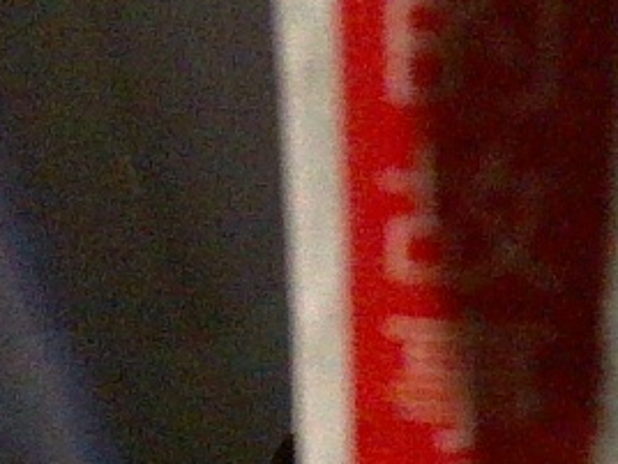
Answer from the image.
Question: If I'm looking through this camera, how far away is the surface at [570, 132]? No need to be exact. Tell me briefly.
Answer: 51 mm, roughly.

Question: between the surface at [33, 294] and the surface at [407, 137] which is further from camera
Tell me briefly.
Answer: The surface at [33, 294] lies farther out.

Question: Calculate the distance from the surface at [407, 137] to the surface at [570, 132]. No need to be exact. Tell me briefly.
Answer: Estimated: 9 mm.

